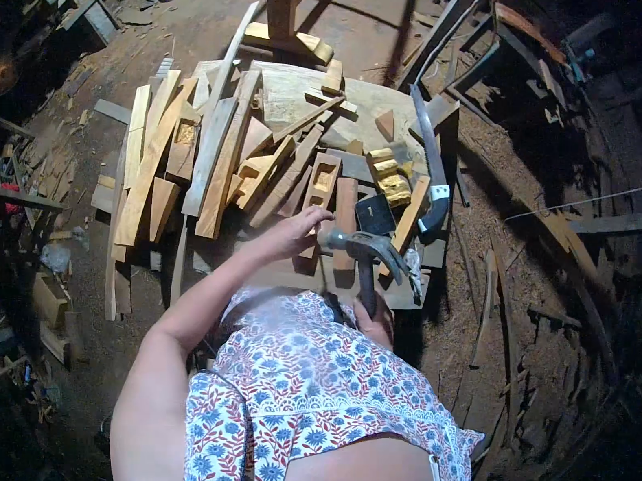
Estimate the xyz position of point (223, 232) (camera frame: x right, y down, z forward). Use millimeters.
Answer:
(-232, -19, 570)

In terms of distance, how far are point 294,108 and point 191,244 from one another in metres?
0.482

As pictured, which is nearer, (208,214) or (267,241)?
(267,241)

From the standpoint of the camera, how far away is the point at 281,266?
23.58 inches

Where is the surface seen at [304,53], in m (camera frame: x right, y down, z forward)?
(-0.074, -1.191, 1.274)

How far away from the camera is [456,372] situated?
49.83 inches

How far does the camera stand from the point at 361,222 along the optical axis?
0.606 m

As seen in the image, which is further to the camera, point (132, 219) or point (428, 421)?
point (132, 219)

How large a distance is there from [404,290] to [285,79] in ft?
2.315

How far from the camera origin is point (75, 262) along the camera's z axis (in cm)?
101.7

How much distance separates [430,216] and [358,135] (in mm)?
310

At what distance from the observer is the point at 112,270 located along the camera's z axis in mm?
508

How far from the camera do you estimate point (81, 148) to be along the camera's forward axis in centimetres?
106.6

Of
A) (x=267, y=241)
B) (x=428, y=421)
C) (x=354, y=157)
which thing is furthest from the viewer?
(x=354, y=157)

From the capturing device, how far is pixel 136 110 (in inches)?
19.46

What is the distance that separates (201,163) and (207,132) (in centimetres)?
8.8

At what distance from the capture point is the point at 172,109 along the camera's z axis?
21.40 inches

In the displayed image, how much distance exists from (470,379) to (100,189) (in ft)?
8.465

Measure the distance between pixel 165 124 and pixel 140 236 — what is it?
315 millimetres

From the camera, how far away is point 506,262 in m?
1.403

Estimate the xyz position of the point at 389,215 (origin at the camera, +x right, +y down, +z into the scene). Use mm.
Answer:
(177, -65, 631)

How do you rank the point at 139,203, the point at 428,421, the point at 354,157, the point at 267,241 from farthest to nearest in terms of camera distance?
the point at 354,157, the point at 139,203, the point at 267,241, the point at 428,421
